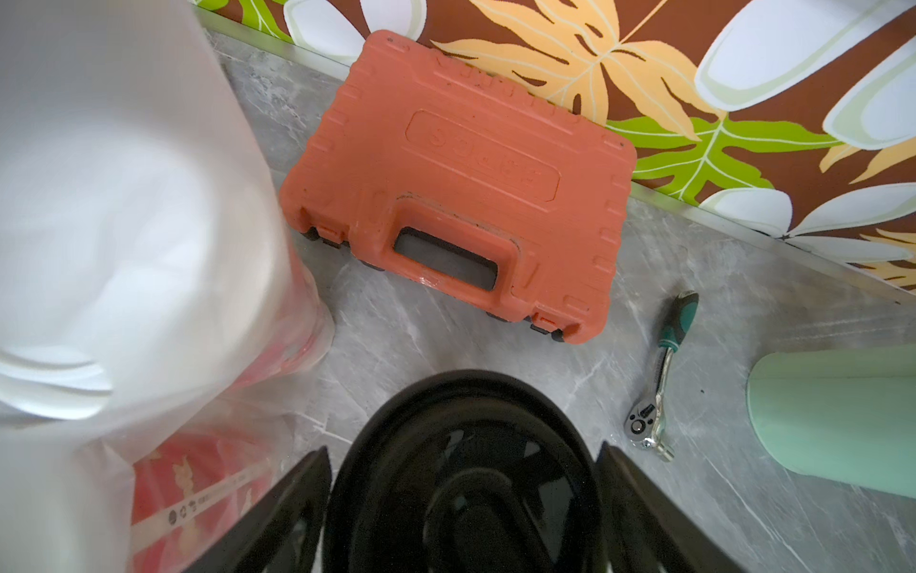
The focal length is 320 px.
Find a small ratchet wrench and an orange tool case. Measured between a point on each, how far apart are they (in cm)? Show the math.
Small ratchet wrench: pixel (644, 424), depth ≈ 27.2 cm
Orange tool case: pixel (437, 152), depth ≈ 26.3 cm
Difference in the image plane ≈ 27.5 cm
Depth difference = 27.2 − 26.3 = 0.9 cm
Straight-line distance = √(difference in the image plane² + depth difference²) = √(27.5² + 0.9²) = 27.5 cm
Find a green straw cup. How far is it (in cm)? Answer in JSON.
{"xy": [831, 402], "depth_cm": 25.2}
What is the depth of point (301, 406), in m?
0.251
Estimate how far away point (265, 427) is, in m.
0.240
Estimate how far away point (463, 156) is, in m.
0.266
